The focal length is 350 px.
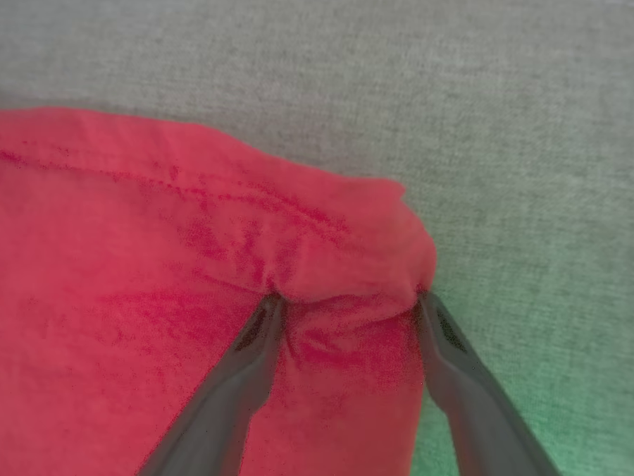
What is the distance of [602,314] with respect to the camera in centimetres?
9.3

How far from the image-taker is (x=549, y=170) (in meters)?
0.101

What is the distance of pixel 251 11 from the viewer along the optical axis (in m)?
0.124

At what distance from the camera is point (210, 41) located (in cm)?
12.7

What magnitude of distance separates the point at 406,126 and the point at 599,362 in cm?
9.0

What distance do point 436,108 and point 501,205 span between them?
0.120 ft

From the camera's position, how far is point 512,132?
104mm

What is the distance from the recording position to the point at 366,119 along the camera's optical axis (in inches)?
4.27

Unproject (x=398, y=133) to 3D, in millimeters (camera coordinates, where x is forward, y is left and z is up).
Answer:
(108, -26, 33)

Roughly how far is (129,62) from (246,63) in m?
0.046

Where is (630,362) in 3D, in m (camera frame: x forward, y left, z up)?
(0.090, -0.089, -0.035)

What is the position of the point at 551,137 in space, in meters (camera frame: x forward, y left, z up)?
(0.101, -0.072, 0.031)

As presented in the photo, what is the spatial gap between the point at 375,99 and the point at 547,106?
0.174 feet

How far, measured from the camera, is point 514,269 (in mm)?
101

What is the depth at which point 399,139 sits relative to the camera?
4.24 inches

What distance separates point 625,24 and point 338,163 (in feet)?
0.325

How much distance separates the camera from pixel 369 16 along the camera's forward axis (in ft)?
0.373

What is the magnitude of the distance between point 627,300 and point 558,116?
5.8 cm
